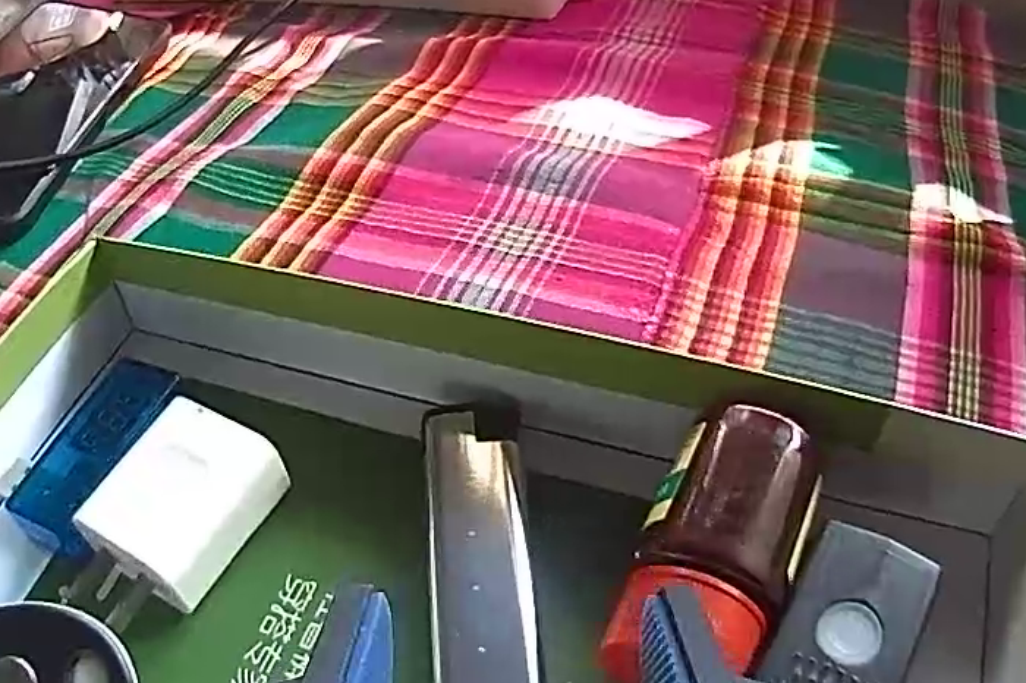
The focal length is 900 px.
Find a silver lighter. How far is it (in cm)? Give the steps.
Pixel: (481, 576)
Opposite edges: (428, 576), (532, 571)
Span in pixels = √((532 − 428)² + (576 − 571)²) = 104 px
True span ≈ 2.1 cm
Depth = focal length × true span ÷ span in pixels = 900 × 2.1 ÷ 104 = 18.2 cm
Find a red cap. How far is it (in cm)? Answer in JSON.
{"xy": [673, 592], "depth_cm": 11.5}
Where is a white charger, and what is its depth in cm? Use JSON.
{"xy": [185, 525], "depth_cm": 17.8}
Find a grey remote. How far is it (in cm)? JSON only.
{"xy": [852, 635], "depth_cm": 15.1}
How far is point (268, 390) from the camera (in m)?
0.227
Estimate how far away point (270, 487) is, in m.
0.195
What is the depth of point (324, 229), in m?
0.273
